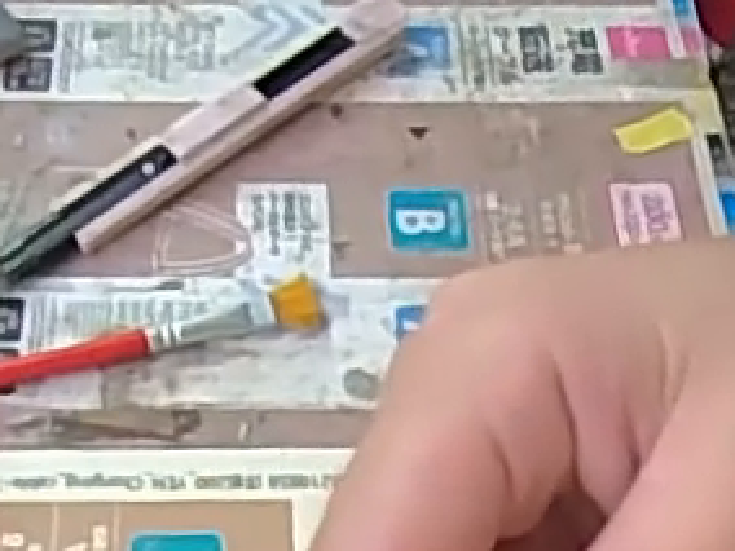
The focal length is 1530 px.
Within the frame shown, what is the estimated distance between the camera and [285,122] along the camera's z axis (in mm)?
404

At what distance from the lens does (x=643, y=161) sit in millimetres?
407

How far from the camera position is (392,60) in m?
0.42

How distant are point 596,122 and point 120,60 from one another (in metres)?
0.13

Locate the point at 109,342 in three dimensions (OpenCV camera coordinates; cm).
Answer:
(-6.1, 1.6, 35.8)

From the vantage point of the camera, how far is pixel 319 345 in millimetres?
366

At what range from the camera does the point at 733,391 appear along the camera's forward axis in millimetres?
183

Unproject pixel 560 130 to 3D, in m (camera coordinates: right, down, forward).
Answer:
(0.051, -0.039, 0.412)

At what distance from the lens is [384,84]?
1.371 feet

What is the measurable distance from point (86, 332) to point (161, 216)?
37 millimetres

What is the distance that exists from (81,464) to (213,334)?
0.04 m

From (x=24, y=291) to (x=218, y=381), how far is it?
54 mm

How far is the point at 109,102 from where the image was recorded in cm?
40.8

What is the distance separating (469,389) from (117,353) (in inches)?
7.58

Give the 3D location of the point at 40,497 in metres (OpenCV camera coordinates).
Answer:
(-0.072, 0.049, 0.337)

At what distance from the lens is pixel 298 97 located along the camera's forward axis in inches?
15.92

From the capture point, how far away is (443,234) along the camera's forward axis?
38.9 cm
